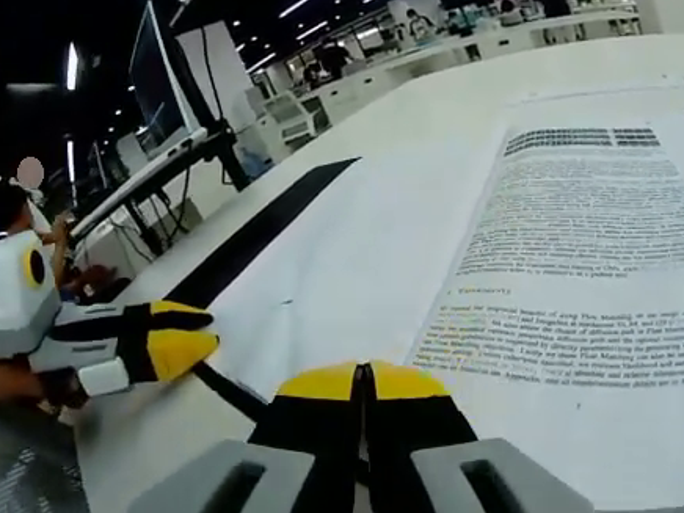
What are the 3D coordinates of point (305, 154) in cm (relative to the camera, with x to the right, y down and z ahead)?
(-7.2, -19.5, 61.4)

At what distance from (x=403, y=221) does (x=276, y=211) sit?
0.21 metres

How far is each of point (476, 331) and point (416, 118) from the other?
449mm

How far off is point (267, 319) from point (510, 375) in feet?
0.48

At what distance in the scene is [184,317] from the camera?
22.2 centimetres

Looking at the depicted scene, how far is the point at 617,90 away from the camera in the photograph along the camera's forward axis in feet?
0.83

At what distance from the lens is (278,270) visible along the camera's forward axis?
250 mm

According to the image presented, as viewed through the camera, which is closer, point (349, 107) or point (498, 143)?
point (498, 143)

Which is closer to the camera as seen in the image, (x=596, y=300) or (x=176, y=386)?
(x=596, y=300)

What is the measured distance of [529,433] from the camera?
0.08 meters

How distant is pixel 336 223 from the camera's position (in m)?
0.27

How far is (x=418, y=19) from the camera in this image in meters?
4.74

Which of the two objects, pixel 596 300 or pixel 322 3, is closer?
pixel 596 300

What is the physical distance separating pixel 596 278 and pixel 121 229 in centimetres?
186.3

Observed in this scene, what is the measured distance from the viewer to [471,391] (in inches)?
3.90

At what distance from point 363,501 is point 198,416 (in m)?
0.11

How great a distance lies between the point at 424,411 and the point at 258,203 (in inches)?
17.01

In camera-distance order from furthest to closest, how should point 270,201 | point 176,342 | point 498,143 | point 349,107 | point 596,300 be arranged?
point 349,107, point 270,201, point 498,143, point 176,342, point 596,300

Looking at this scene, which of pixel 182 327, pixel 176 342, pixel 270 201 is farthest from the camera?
pixel 270 201

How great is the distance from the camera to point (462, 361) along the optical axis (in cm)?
11.1

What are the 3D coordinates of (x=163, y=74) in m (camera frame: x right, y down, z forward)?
(-0.288, -0.279, 0.412)

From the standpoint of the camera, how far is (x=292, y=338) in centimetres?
17.4

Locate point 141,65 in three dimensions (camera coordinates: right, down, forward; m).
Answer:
(-0.400, -0.360, 0.480)
